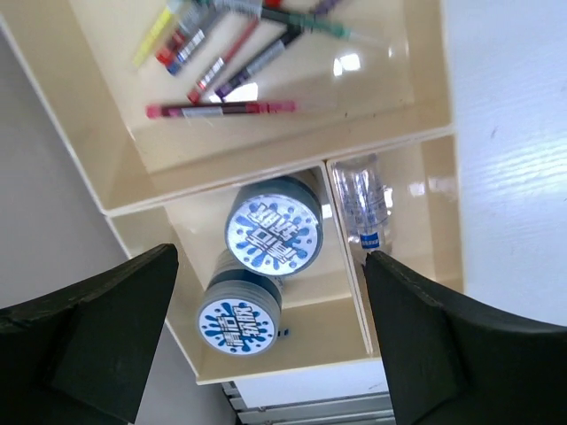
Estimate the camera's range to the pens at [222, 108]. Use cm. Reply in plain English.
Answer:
Relative to the camera, the pens at [222, 108] sits at a depth of 25.6 cm.
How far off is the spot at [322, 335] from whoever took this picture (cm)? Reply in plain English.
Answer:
The spot at [322, 335] sits 30.2 cm from the camera.
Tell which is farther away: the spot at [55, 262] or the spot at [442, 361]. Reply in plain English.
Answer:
Comparing the spot at [55, 262] with the spot at [442, 361], the object at greater depth is the spot at [55, 262].
